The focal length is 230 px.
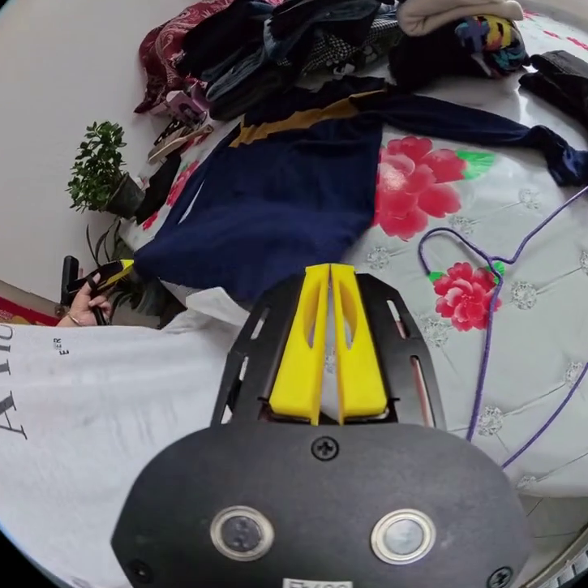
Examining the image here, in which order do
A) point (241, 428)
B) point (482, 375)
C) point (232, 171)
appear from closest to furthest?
point (241, 428) → point (482, 375) → point (232, 171)

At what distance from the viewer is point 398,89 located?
13.52 inches

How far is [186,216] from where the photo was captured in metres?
0.615

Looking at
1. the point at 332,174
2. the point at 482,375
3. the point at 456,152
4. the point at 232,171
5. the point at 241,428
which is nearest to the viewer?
the point at 241,428

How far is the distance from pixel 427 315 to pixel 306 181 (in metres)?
0.319

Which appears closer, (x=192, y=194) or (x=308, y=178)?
(x=308, y=178)

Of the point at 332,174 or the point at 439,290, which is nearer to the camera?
the point at 439,290

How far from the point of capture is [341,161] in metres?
0.368

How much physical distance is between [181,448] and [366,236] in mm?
319

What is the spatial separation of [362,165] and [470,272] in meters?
0.248

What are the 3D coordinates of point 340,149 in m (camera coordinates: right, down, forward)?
(0.085, -0.272, 0.371)

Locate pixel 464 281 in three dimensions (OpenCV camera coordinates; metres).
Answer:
(0.203, -0.010, 0.226)

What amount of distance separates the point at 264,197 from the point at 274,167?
0.279 ft

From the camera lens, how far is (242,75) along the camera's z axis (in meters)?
0.572

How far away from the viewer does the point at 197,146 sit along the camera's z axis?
0.811 m

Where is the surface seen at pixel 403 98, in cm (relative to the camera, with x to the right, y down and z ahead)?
(21.0, -38.0, 30.9)

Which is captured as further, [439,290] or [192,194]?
[192,194]

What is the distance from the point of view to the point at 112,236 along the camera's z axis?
1117 millimetres

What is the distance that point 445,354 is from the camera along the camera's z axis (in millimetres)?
219

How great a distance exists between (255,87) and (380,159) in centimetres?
64.8

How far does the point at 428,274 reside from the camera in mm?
251

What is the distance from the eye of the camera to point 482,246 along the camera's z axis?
0.219m

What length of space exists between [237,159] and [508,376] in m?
0.725
